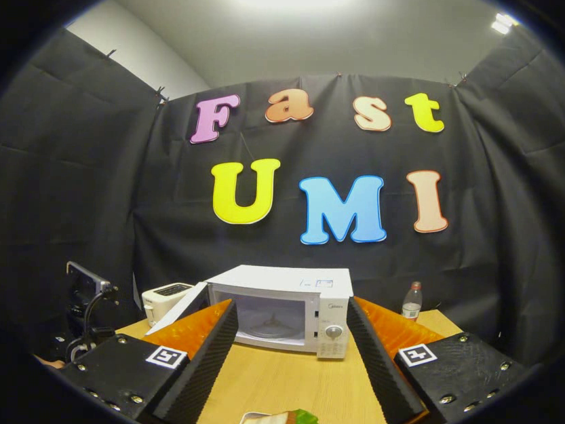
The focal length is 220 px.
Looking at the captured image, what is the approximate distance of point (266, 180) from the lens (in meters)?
0.916

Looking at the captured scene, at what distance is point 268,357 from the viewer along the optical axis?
47.4cm

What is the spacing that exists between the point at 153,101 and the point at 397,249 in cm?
164.1

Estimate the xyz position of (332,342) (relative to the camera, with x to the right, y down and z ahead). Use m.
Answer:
(0.123, 0.377, 0.448)

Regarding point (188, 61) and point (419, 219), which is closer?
point (419, 219)

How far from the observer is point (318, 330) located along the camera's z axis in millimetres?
458

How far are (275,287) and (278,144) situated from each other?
697 millimetres

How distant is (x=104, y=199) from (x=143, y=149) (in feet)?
1.282

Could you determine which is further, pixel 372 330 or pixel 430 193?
pixel 430 193

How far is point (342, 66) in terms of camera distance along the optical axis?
190.8 centimetres

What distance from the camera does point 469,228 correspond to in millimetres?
697

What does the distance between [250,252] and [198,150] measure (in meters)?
0.621

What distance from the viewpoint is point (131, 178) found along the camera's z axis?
3.210 ft

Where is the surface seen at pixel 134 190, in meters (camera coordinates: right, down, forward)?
(-0.834, -0.137, 1.016)

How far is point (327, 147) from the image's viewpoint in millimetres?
894

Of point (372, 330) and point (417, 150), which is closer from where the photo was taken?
point (372, 330)

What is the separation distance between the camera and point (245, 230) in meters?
0.900
